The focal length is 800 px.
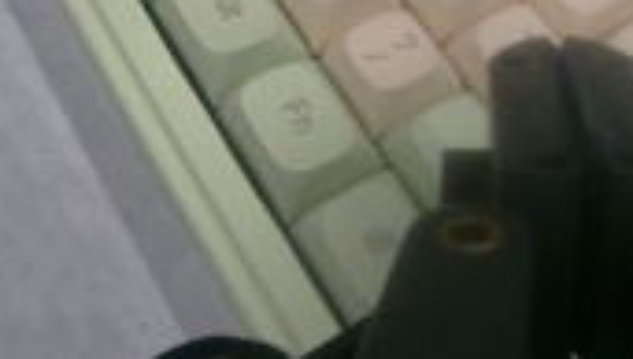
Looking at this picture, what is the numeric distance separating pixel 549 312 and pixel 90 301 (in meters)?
0.090

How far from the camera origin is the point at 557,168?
0.248ft

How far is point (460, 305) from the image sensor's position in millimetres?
62

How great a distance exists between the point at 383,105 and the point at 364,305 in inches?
1.27

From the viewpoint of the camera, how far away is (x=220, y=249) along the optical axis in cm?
12.7

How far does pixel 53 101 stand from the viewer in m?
0.158

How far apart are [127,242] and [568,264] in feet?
0.300

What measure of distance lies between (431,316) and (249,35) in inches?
3.11

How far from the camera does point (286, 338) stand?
119 mm

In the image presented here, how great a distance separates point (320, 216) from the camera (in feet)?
0.388

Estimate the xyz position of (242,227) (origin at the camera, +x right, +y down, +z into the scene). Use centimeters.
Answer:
(-1.0, 0.7, 12.6)

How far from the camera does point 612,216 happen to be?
7.1cm

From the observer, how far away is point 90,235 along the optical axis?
0.486ft

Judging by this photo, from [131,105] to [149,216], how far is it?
0.022 metres

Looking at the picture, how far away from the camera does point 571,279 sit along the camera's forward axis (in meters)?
0.075

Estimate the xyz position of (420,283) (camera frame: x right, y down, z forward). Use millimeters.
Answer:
(8, 8, 65)

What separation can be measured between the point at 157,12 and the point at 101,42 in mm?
10

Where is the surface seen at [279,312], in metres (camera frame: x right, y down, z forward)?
(-0.005, 0.019, 0.122)
